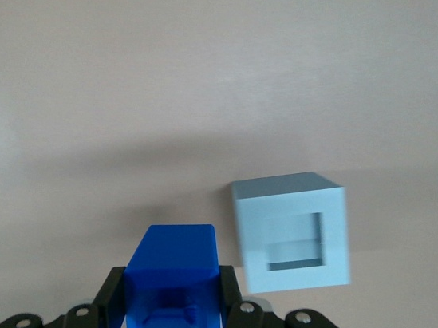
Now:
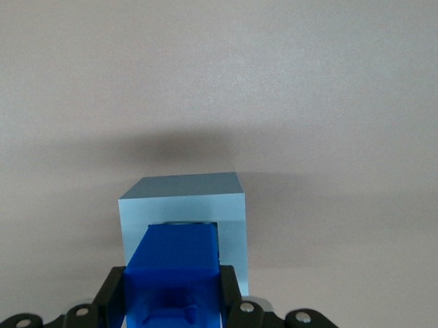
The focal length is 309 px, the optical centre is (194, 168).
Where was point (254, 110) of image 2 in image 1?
[327, 118]
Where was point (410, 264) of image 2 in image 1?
out of view
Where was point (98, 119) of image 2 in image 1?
[193, 134]
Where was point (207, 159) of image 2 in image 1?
[288, 162]
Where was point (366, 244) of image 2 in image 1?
[428, 226]
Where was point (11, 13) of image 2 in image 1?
[116, 49]
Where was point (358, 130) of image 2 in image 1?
[416, 129]
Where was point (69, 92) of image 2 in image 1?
[167, 112]
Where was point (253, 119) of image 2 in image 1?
[326, 125]
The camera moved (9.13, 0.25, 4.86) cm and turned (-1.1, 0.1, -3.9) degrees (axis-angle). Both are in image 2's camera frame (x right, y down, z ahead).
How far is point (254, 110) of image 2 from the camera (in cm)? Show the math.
In image 1: (327, 118)
Lens distortion: small
Corrected for the turn = (327, 118) rotated by (1.1, -0.1, 3.9) degrees = (330, 121)
Disparity in x = 330 − 254 = 76 px
Pixels from centre = 330 − 194 = 136 px
Depth = (focal length × move right − pixels from centre × move ahead) ÷ disparity = (309 × 9.13 − 136 × 4.86) ÷ 76 = (2821.17 − 660.96) ÷ 76 = 2160.21 ÷ 76 = 28.4 cm
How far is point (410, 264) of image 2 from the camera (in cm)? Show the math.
In image 1: out of view, so can't triangulate
Estimated depth ≈ 29.8 cm
